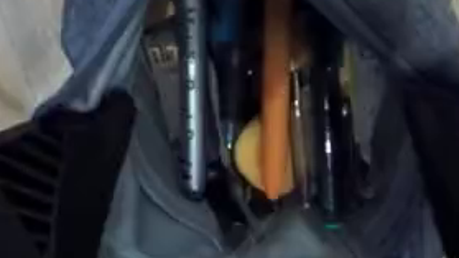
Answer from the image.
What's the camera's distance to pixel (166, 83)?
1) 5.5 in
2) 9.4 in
2) 9.4 in
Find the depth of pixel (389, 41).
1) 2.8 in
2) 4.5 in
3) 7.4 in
3) 7.4 in
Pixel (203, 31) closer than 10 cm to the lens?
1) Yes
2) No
2) No
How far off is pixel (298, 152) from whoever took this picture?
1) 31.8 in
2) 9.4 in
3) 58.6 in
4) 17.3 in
2) 9.4 in
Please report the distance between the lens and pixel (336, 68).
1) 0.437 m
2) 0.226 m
2) 0.226 m
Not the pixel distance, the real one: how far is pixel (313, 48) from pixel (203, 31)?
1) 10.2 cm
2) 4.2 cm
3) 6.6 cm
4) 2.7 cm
2) 4.2 cm
